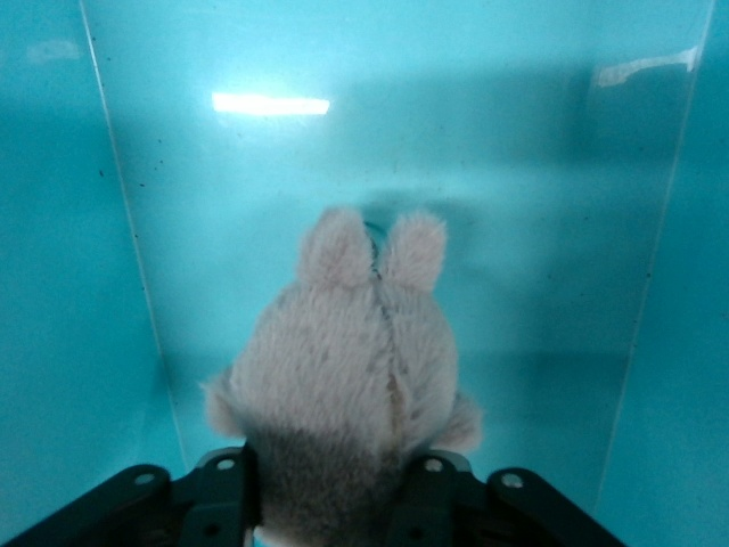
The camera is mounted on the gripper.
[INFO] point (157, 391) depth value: 0.210 m
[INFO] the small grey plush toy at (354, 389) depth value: 0.118 m
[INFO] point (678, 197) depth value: 0.164 m
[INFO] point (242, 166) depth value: 0.175 m
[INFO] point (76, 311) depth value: 0.161 m
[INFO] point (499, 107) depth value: 0.160 m
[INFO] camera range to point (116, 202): 0.178 m
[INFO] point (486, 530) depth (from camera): 0.105 m
